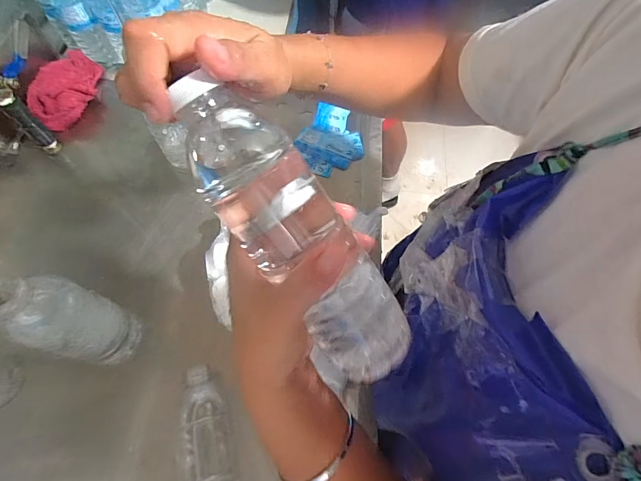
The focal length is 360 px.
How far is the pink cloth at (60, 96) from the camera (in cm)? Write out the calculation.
Edge pixels: (87, 56), (39, 120)
Physical size ≈ 13.6 cm
Size in the image = √((87 − 39)² + (120 − 56)²) = 80 px
Depth = focal length × physical size / size in the image = 360 × 13.6 / 80 = 61.2 cm
